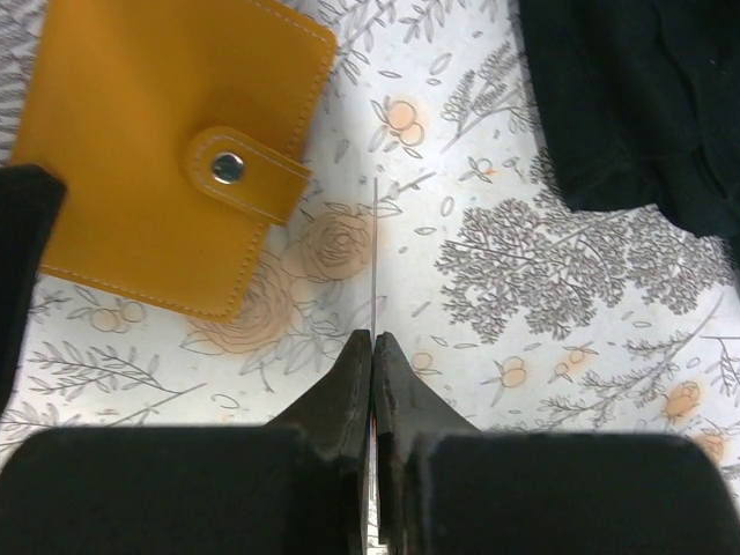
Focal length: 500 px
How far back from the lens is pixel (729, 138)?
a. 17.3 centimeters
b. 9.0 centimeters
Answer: a
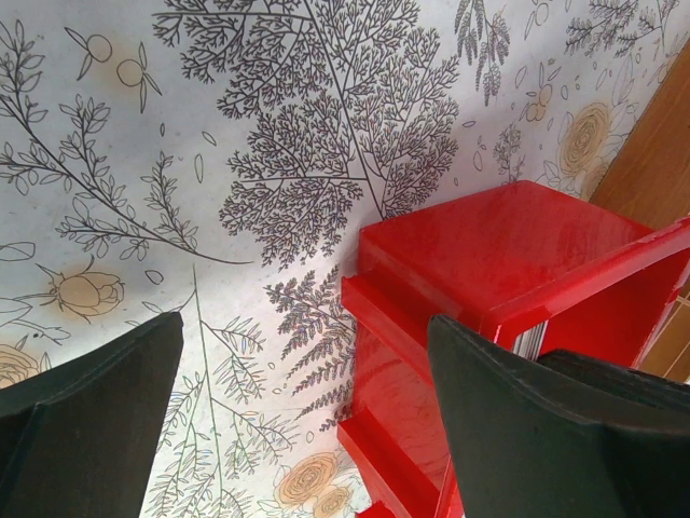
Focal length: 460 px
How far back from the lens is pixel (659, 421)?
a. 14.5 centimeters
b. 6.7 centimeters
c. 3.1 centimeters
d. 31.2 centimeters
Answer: b
